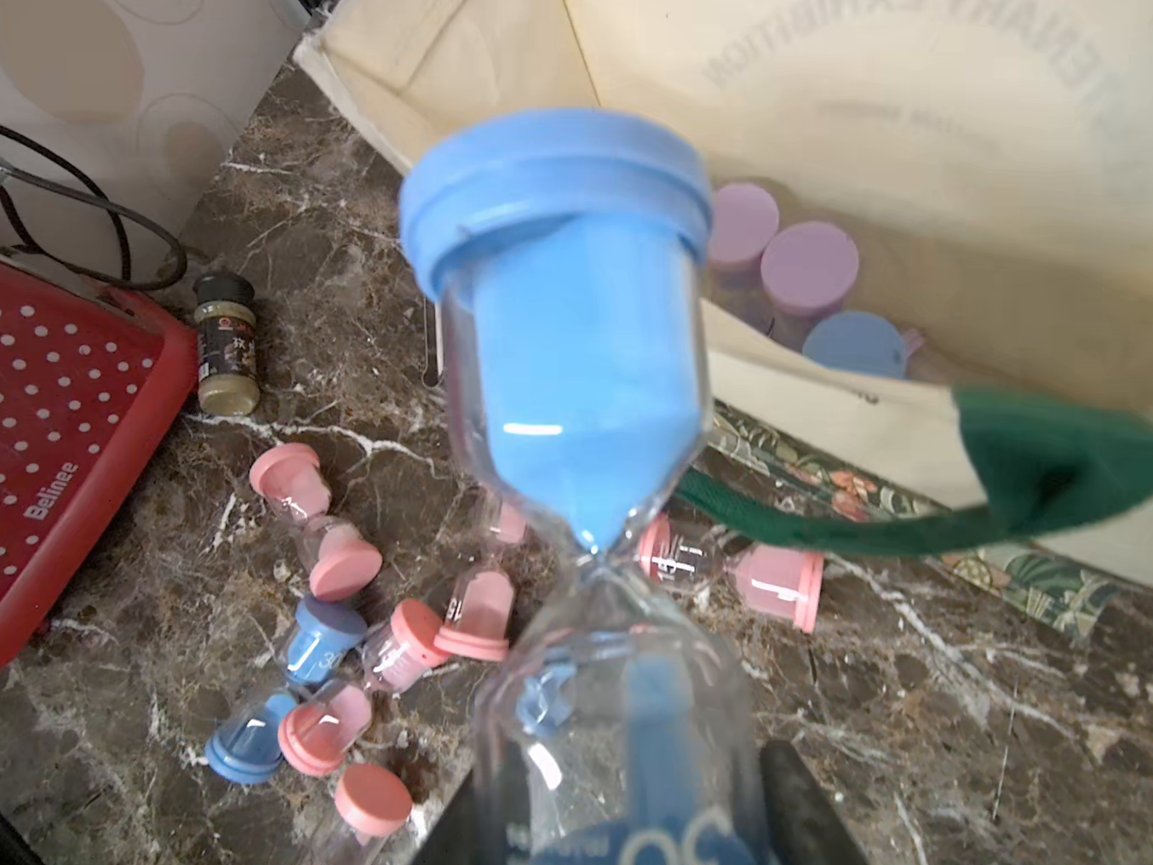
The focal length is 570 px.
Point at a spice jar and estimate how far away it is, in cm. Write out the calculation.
Position in the image: (225, 360)
Opposite edges: (223, 269), (230, 416)
Size in pixels = √((230 - 223)² + (416 - 269)²) = 147 px
Actual size ≈ 11.3 cm
Distance from the camera = focal length × actual size / size in pixels = 570 × 11.3 / 147 = 43.8 cm
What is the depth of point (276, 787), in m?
0.368
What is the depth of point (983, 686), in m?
0.290
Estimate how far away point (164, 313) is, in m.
0.477
